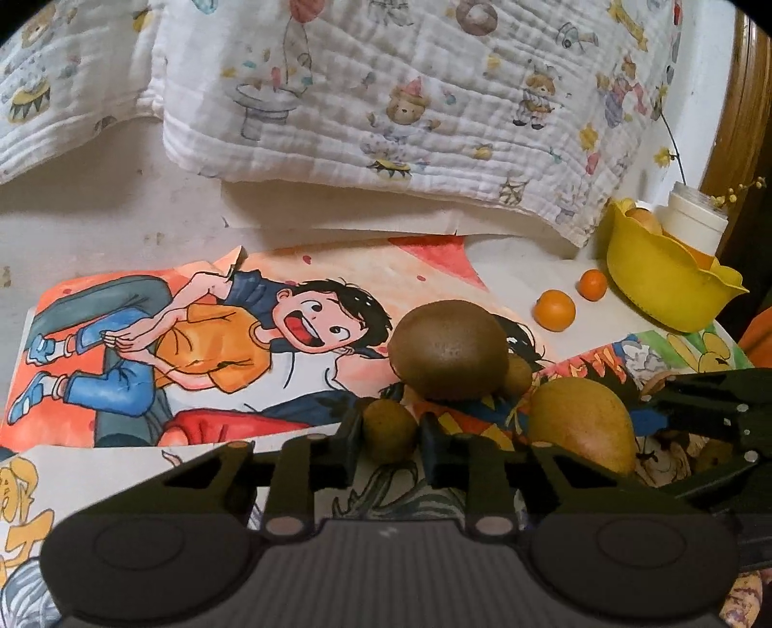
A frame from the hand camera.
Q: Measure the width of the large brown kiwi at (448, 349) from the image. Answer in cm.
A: 6.7 centimeters
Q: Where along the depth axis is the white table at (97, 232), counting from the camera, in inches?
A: 7.4 inches
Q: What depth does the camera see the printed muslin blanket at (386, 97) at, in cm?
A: 19.3 centimeters
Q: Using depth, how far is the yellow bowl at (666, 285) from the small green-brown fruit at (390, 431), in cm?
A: 35.6 centimeters
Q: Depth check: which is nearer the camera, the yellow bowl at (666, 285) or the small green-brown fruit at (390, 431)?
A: The small green-brown fruit
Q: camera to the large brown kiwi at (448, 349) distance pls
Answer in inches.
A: 7.2 inches
